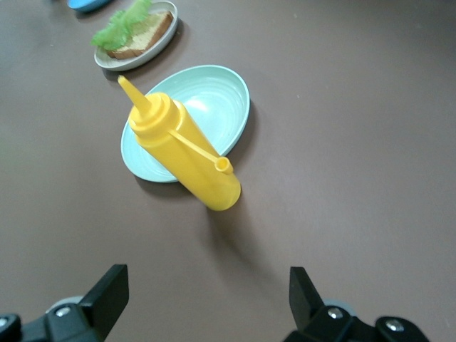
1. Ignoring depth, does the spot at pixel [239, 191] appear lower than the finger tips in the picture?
No
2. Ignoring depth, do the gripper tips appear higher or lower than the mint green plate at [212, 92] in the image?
Lower
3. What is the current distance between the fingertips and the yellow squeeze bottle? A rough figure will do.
105 millimetres
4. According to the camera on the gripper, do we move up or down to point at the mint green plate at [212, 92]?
Up
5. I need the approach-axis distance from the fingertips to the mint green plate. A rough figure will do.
262 millimetres
